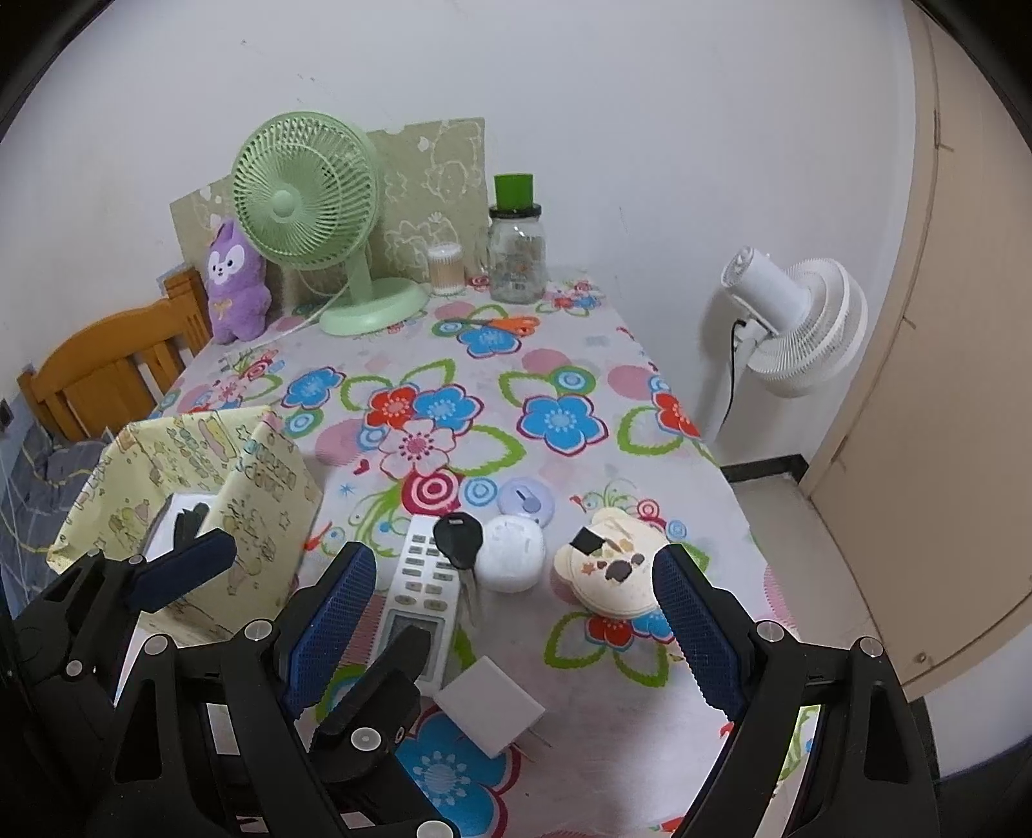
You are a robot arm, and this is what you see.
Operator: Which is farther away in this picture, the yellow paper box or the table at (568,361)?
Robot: the table
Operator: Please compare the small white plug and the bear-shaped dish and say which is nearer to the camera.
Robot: the small white plug
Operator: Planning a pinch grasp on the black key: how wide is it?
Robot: 0.03m
